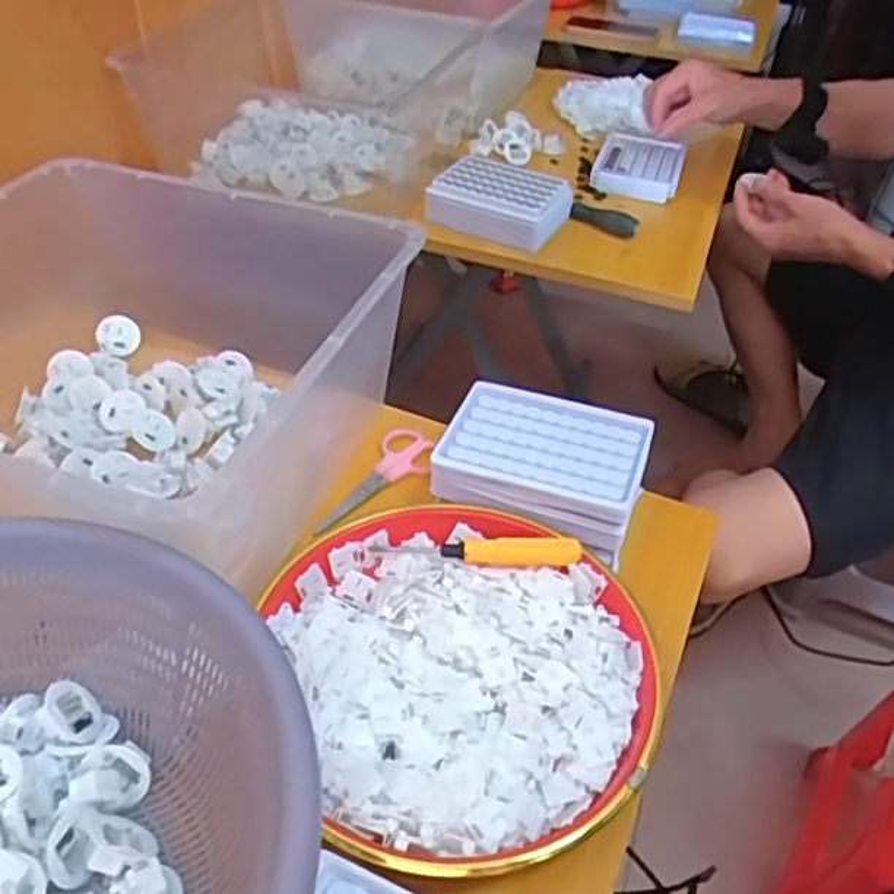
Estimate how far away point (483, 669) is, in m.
0.435
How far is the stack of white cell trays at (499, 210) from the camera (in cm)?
84.9
